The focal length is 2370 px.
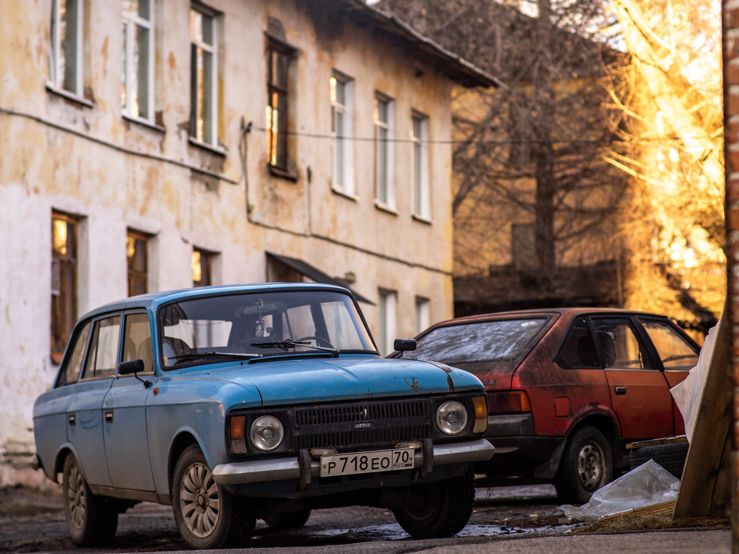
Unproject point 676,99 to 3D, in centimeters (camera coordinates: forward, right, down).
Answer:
(4528, 587, -340)

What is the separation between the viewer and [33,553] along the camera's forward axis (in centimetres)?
1700

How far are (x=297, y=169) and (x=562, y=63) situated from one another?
19667 mm

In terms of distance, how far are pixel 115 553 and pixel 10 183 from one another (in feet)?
47.0

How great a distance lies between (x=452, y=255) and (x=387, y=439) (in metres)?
46.2

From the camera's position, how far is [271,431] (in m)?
13.4

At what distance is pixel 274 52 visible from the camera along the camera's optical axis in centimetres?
4247

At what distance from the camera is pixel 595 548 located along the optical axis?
32.2 feet

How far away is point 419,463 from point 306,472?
887mm

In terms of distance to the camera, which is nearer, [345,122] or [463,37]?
[345,122]

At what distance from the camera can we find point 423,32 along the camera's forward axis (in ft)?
207

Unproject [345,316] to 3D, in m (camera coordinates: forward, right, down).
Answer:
(16.39, -0.16, 0.28)

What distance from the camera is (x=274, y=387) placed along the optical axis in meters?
13.6

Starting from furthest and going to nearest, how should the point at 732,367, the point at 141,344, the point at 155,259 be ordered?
the point at 155,259 > the point at 141,344 > the point at 732,367

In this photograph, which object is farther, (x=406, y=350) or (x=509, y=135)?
(x=509, y=135)

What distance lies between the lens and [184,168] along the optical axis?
120 feet

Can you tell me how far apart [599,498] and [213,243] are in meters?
22.4

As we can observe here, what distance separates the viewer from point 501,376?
18060 mm

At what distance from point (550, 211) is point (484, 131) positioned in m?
3.21

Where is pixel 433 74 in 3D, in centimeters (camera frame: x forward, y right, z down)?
(5411, 145, -463)

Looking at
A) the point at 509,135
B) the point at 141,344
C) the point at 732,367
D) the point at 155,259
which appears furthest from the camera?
the point at 509,135

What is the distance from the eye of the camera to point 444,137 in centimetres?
5499

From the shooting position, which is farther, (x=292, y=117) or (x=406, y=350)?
(x=292, y=117)
